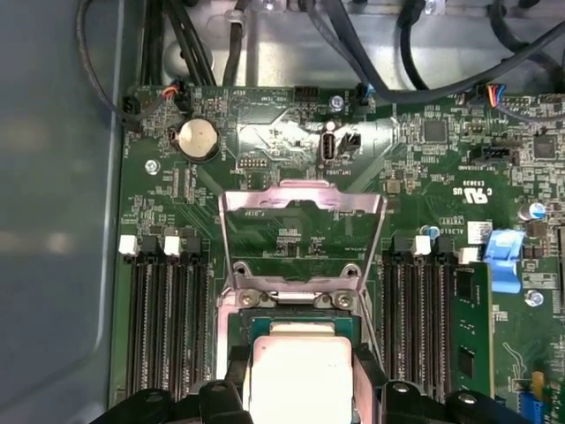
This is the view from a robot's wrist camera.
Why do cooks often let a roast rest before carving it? Resting helps the meat hold on to its juices when it is sliced.
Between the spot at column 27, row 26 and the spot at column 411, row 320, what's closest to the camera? Comparing the spot at column 27, row 26 and the spot at column 411, row 320, the smaller distance from the camera belongs to the spot at column 27, row 26.
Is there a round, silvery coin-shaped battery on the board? Yes, there is a round coin-shaped battery near the upper left of the board.
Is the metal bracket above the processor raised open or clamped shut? Raised open
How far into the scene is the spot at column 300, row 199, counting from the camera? The spot at column 300, row 199 is at a depth of 179 millimeters.
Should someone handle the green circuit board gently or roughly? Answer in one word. Gently
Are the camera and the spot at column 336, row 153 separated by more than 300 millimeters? nope
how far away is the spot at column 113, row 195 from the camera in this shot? The z-distance from the camera to the spot at column 113, row 195 is 174 millimeters.
